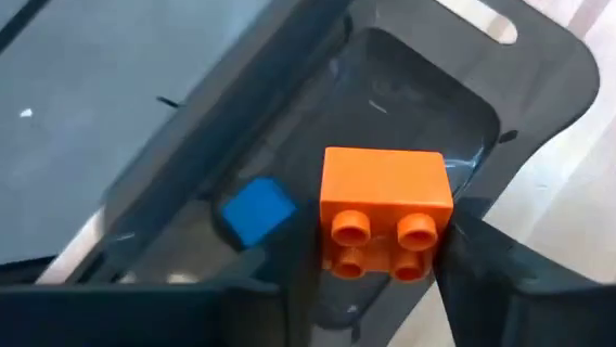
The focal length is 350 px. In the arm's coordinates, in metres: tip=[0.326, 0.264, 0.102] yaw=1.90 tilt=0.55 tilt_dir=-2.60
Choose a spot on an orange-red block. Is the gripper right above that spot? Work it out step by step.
Orange-red block: at (387, 202)
Where the gripper would land: (377, 215)
Error right in the picture ≈ 0.004 m
Error up in the picture ≈ 0.002 m
Picture right, in the arm's axes = (cos(yaw), sin(yaw)) = (cos(1.90), sin(1.90)) = (-0.323, 0.946)
Picture up, in the arm's axes = (-sin(yaw), cos(yaw)) = (-0.946, -0.323)
Move = error right × picture right + error up × picture up = 0.004 × (-0.323, 0.946) + 0.002 × (-0.946, -0.323) = (-0.003, 0.003) m
New position = tip + move = (0.326, 0.264) + (-0.003, 0.003) = (0.323, 0.267) m
Distance to move = √((-0.003)² + 0.003²) = 0.004 m
Lined up (within 0.02 m)? 0.004 < 0.02, so yes
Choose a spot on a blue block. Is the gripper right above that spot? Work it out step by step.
Blue block: at (261, 206)
Where the gripper would land: (377, 215)
Error right in the picture ≈ -0.064 m
Error up in the picture ≈ 0.006 m
Picture right, in the arm's axes = (cos(yaw), sin(yaw)) = (cos(1.90), sin(1.90)) = (-0.323, 0.946)
Picture up, in the arm's axes = (-sin(yaw), cos(yaw)) = (-0.946, -0.323)
Move = error right × picture right + error up × picture up = -0.064 × (-0.323, 0.946) + 0.006 × (-0.946, -0.323) = (0.015, -0.062) m
New position = tip + move = (0.326, 0.264) + (0.015, -0.062) = (0.341, 0.202) m
Distance to move = √(0.015² + (-0.062)²) = 0.064 m
Lined up (within 0.02 m)? 0.064 ≥ 0.02, so no
